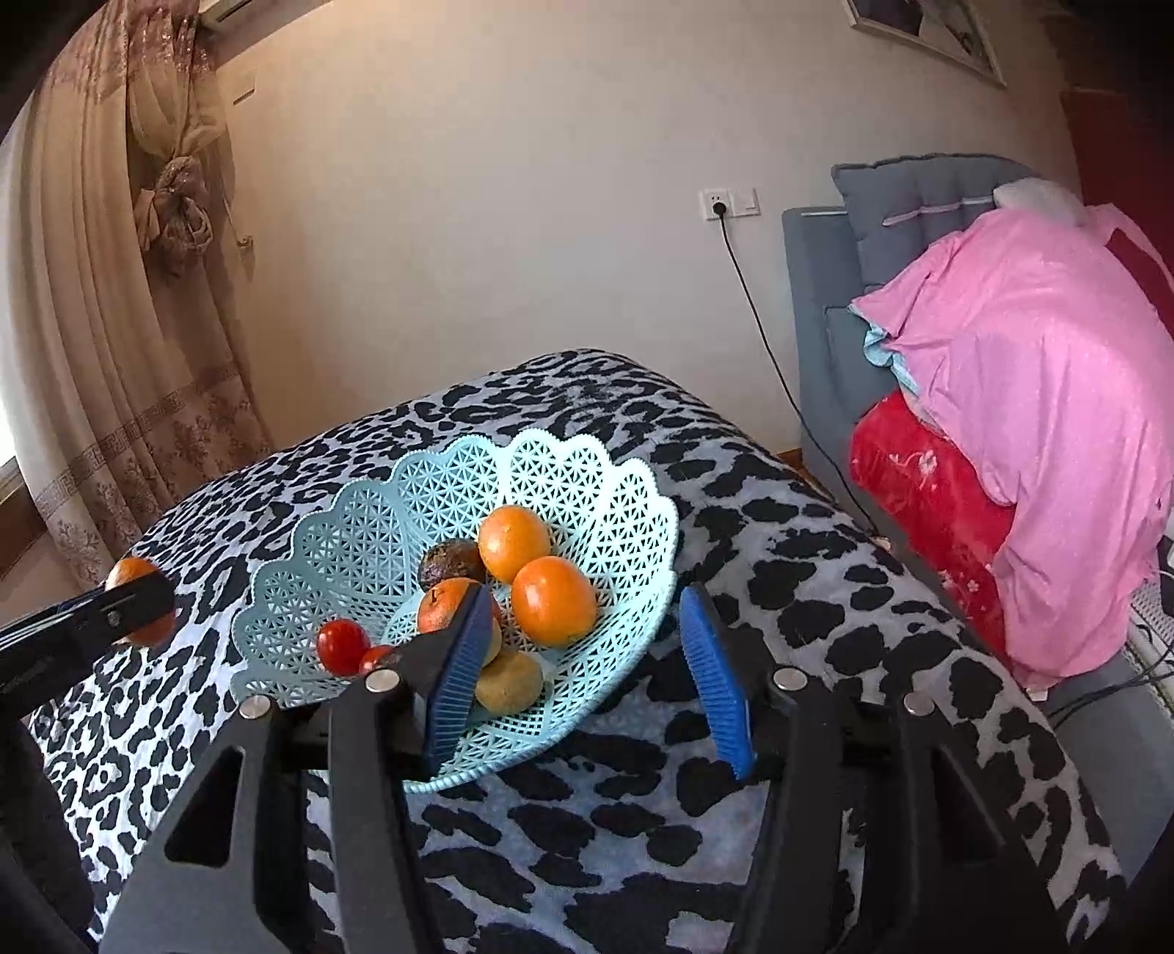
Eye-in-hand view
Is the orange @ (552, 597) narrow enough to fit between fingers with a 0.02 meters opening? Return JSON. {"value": false}
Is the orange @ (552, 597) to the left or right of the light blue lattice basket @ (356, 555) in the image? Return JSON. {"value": "right"}
